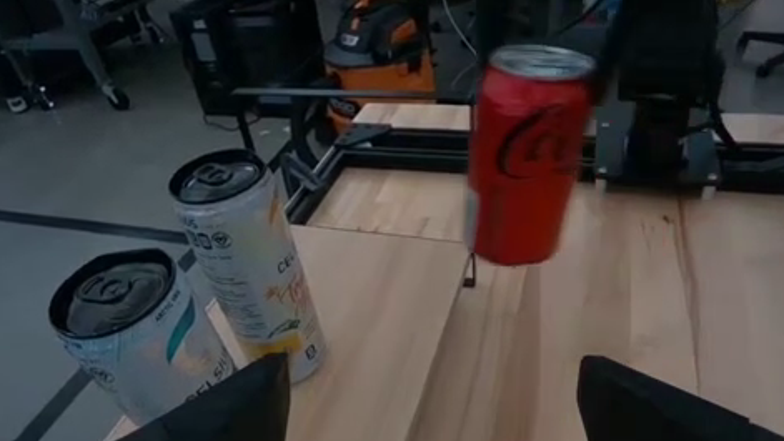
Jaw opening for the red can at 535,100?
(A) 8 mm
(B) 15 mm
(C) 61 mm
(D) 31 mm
C
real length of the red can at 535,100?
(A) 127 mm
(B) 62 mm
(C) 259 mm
A
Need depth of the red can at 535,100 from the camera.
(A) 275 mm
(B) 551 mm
A
